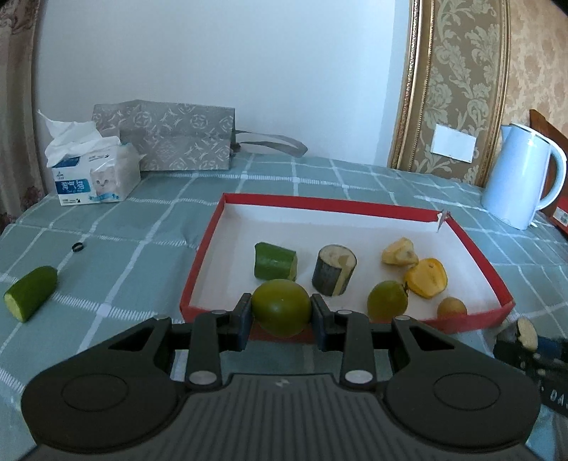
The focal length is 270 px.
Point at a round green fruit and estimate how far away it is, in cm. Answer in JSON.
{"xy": [280, 303], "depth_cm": 12.9}
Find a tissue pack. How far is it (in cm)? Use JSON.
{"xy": [105, 175], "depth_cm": 32.4}
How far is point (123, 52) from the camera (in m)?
0.560
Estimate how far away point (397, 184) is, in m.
0.537
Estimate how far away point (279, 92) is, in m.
0.676
